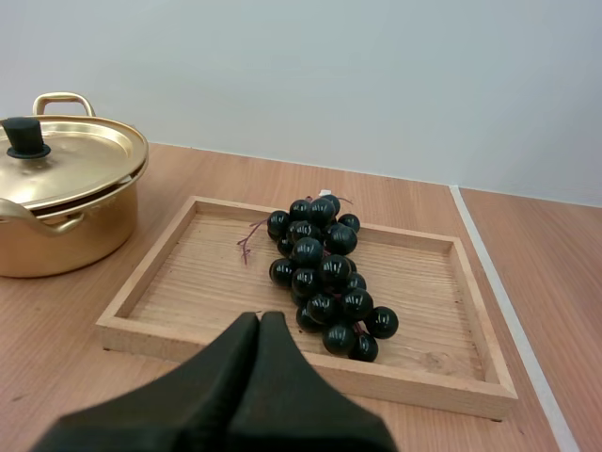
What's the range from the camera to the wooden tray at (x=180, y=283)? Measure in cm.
Estimated at 28.0 cm.

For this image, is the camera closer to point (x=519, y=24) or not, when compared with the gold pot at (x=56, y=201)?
No.

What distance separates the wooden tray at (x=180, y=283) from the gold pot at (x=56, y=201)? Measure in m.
Straight line: 0.099 m.

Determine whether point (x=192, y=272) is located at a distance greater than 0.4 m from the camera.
No.

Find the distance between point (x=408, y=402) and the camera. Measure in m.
It's about 0.228 m away.

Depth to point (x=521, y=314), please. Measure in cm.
Close to 30.1 cm.

